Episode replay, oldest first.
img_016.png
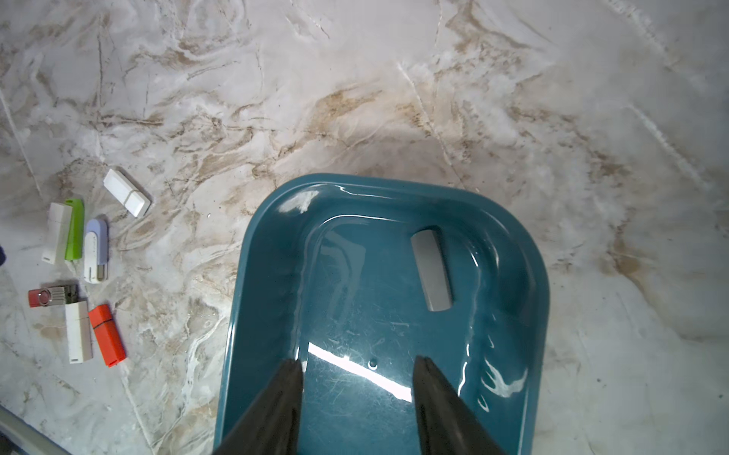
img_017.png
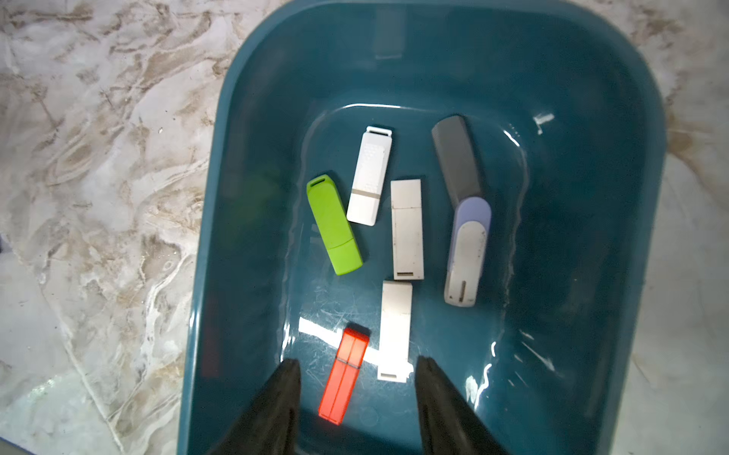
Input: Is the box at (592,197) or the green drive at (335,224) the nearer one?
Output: the box
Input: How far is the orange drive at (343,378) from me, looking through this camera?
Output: about 16.1 centimetres
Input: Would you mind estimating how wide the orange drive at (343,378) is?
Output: about 1.7 centimetres
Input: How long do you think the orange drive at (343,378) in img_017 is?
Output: about 5.8 centimetres
